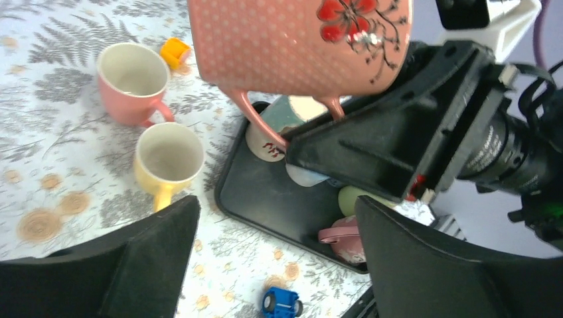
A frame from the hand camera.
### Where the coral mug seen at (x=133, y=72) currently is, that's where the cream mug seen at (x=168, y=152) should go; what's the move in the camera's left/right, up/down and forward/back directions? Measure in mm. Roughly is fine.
Left: 48 mm, up: 113 mm, back: 6 mm.

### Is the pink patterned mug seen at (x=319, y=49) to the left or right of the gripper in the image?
Right.

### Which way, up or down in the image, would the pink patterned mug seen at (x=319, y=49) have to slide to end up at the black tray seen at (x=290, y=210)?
Down.

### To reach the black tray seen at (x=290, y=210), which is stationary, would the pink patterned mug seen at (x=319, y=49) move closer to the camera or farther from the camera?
Farther.

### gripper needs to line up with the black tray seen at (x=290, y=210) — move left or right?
Right.

